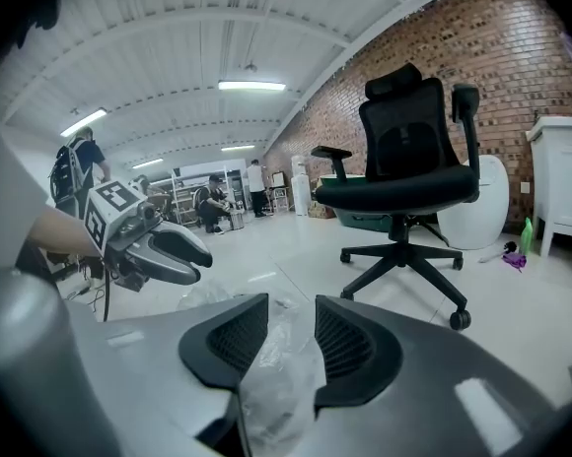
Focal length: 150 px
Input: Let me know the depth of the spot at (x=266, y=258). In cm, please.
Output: about 114.2 cm
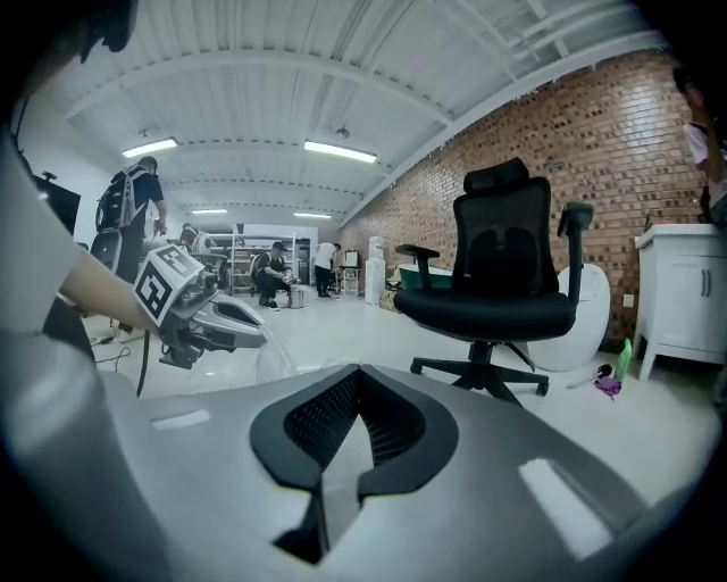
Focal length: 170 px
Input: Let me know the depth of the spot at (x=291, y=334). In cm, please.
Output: about 143.5 cm
